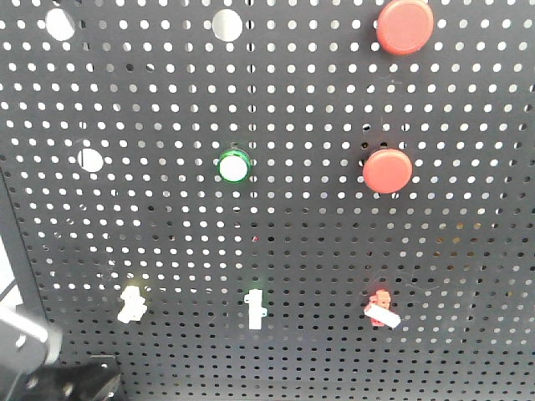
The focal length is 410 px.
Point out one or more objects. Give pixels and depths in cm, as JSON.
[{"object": "black perforated pegboard panel", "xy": [215, 200], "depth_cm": 37.5}, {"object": "green illuminated push button", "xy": [234, 165], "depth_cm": 34.6}]
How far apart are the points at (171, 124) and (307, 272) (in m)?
0.19
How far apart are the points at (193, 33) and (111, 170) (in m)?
0.14
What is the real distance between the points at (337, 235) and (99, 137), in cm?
22.9
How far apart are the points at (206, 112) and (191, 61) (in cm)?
4.1
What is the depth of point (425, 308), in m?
0.43
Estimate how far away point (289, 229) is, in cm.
38.7
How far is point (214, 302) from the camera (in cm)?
42.8
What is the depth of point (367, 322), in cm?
43.8
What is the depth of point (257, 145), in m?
0.35
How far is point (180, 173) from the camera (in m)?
0.36
